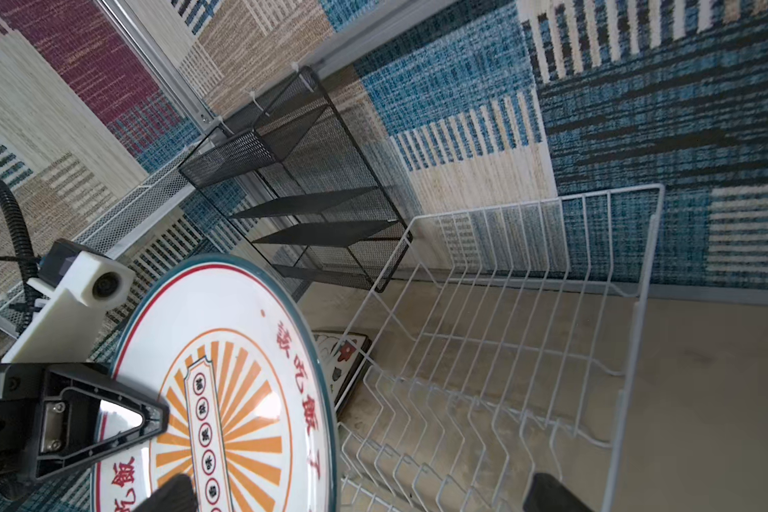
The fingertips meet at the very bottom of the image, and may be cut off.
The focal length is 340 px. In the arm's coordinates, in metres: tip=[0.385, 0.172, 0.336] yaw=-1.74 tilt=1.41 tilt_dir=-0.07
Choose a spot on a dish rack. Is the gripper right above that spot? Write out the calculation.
Dish rack: at (433, 456)
Where the gripper would land: below the picture
Offset right in the picture ≈ -0.069 m
Offset up in the picture ≈ 0.183 m
Picture right, in the arm's axes = (cos(yaw), sin(yaw)) = (cos(-1.74), sin(-1.74)) = (-0.168, -0.986)
Picture up, in the arm's axes = (-sin(yaw), cos(yaw)) = (0.986, -0.168)
Move = offset right × picture right + offset up × picture up = -0.069 × (-0.168, -0.986) + 0.183 × (0.986, -0.168) = (0.192, 0.037) m
Target = tip + move = (0.385, 0.172) + (0.192, 0.037) = (0.577, 0.209) m
Distance to move = √(0.192² + 0.037²) = 0.196 m
Lined up (within 0.02 m)? 0.196 ≥ 0.02, so no
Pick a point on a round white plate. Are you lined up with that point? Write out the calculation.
Round white plate: at (216, 344)
Where the gripper would land: below the picture
Offset right in the picture ≈ -0.093 m
Offset up in the picture ≈ 0.100 m
Picture right, in the arm's axes = (cos(yaw), sin(yaw)) = (cos(-1.74), sin(-1.74)) = (-0.168, -0.986)
Picture up, in the arm's axes = (-sin(yaw), cos(yaw)) = (0.986, -0.168)
Move = offset right × picture right + offset up × picture up = -0.093 × (-0.168, -0.986) + 0.100 × (0.986, -0.168) = (0.114, 0.075) m
Target = tip + move = (0.385, 0.172) + (0.114, 0.075) = (0.499, 0.247) m
Distance to move = √(0.114² + 0.075²) = 0.136 m
Lined up (within 0.02 m)? 0.136 ≥ 0.02, so no
